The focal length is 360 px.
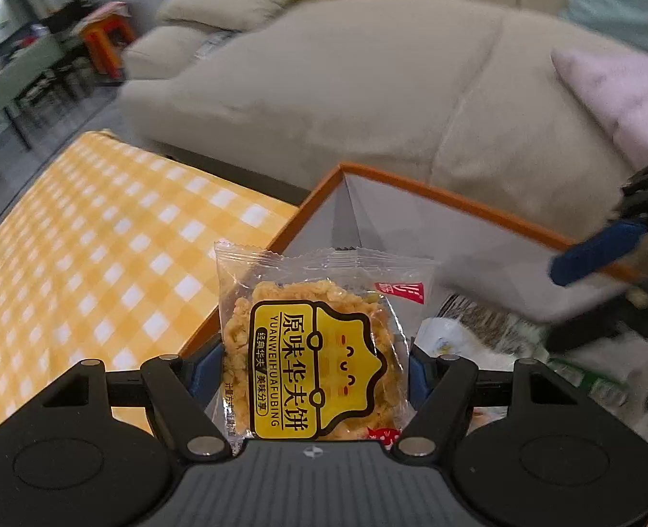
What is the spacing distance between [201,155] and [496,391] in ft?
2.709

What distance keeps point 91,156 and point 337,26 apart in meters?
0.596

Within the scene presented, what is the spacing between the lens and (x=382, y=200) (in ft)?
0.790

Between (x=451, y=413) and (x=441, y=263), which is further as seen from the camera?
(x=441, y=263)

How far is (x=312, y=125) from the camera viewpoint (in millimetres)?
528

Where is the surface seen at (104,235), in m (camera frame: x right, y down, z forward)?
(-0.314, -0.039, 0.443)

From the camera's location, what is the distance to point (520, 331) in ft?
0.719

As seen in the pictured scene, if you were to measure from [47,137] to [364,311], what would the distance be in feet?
10.368

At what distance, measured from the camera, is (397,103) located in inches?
18.65

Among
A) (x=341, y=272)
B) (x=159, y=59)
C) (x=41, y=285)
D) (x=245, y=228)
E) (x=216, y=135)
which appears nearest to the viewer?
(x=341, y=272)

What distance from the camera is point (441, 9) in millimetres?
622

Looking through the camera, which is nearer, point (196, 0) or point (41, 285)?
point (41, 285)

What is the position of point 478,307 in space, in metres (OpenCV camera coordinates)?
(0.109, 0.031, 0.236)

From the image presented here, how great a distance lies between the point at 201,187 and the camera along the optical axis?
43.9 centimetres

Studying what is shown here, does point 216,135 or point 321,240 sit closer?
point 321,240

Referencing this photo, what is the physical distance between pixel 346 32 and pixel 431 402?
0.741 meters

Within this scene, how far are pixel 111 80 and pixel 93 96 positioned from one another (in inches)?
12.12

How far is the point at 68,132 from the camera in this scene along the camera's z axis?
196.2 centimetres

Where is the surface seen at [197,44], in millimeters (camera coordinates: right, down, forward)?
(-340, -592, 798)

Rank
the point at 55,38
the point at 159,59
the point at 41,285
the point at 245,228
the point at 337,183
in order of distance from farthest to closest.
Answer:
the point at 55,38
the point at 159,59
the point at 41,285
the point at 245,228
the point at 337,183

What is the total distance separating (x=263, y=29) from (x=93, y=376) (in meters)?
0.912

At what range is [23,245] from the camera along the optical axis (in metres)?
0.507

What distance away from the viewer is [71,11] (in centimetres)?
170.0
